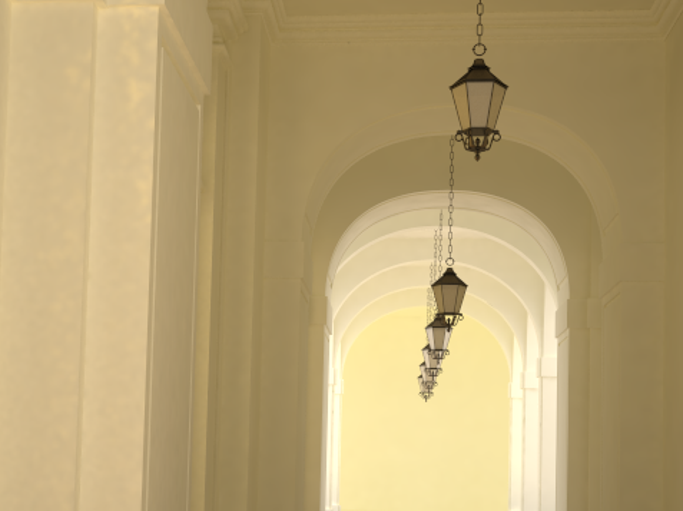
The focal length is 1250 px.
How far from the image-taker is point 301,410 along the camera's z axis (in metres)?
14.9

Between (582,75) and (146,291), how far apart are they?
9806 millimetres

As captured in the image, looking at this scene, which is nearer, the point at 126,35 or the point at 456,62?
the point at 126,35

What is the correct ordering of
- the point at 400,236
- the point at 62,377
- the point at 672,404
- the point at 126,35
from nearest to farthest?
the point at 62,377 → the point at 126,35 → the point at 672,404 → the point at 400,236

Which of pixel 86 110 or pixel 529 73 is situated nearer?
pixel 86 110

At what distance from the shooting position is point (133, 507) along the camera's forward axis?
576cm

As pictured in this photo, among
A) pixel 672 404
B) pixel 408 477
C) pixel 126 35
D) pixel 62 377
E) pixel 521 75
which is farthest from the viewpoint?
pixel 408 477

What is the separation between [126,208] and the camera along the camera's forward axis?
19.7ft

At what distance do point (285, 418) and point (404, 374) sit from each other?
88.0ft

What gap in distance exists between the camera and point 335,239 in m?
19.2

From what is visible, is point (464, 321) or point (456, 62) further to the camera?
point (464, 321)

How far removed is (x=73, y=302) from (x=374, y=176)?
44.8 ft

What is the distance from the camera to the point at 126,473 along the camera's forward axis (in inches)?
228

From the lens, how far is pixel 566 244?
62.3ft

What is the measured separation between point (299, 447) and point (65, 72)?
932 cm

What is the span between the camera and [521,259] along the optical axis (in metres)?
28.1

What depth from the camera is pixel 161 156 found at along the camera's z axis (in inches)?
246

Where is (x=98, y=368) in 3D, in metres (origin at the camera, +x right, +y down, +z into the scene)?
(-1.16, 0.54, 5.89)

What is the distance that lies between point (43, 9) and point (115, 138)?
71 centimetres

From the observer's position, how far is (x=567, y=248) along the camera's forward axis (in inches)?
748

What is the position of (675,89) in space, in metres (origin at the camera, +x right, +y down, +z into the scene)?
(3.58, -1.76, 14.16)

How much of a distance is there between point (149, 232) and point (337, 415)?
29723mm

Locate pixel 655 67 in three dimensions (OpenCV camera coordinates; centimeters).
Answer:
(350, -208, 1476)
